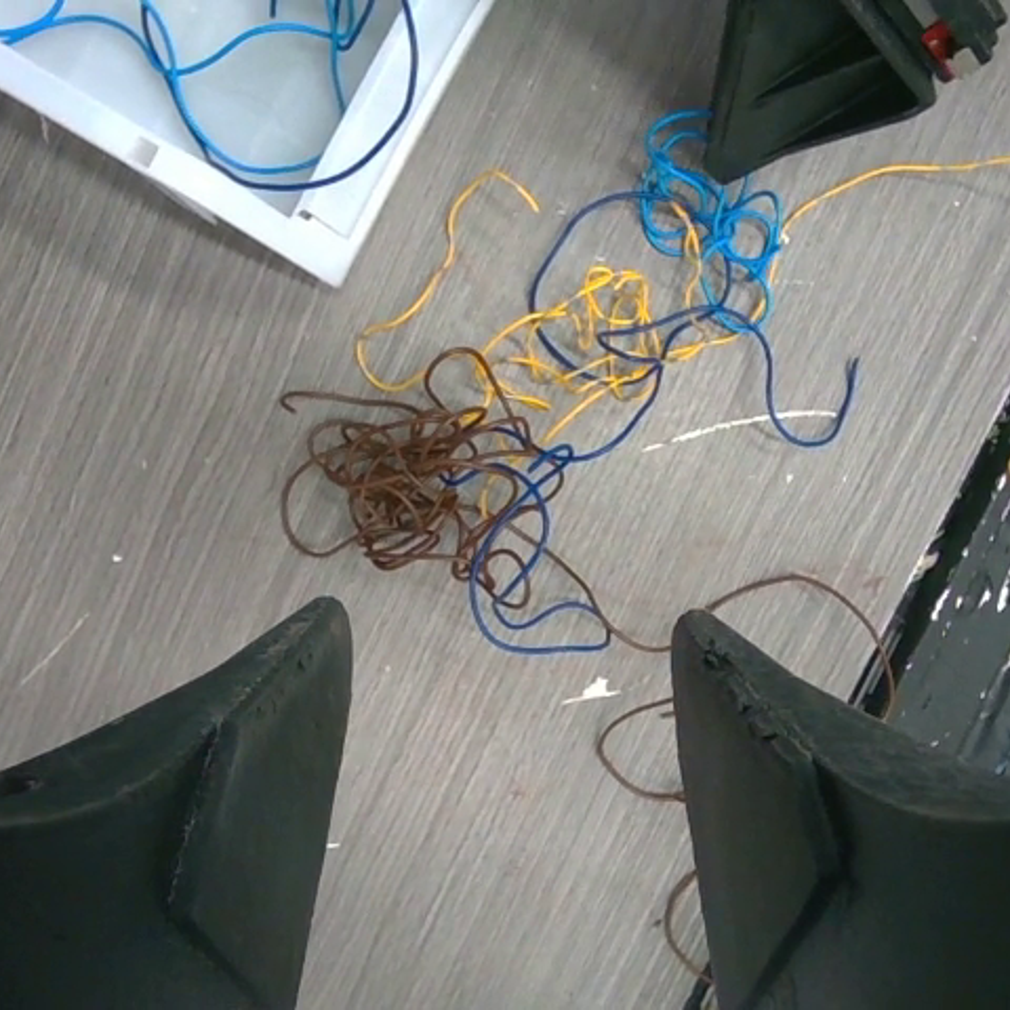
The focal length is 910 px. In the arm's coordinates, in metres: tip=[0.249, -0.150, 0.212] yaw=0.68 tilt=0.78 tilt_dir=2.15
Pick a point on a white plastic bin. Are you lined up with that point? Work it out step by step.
White plastic bin: pixel (257, 99)
Going straight down, the gripper lands at: (463, 507)
Offset right in the picture ≈ -0.071 m
Offset up in the picture ≈ 0.143 m
Picture right, in the arm's axes = (cos(yaw), sin(yaw)) = (cos(0.68), sin(0.68)) = (0.778, 0.629)
Picture up, in the arm's axes = (-sin(yaw), cos(yaw)) = (-0.629, 0.778)
Move = offset right × picture right + offset up × picture up = -0.071 × (0.778, 0.629) + 0.143 × (-0.629, 0.778) = (-0.145, 0.067) m
Goal = tip + move = (0.249, -0.150) + (-0.145, 0.067) = (0.104, -0.083) m
Distance to move = √((-0.145)² + 0.067²) = 0.160 m
Lined up (within 0.02 m)? 0.160 ≥ 0.02, so no
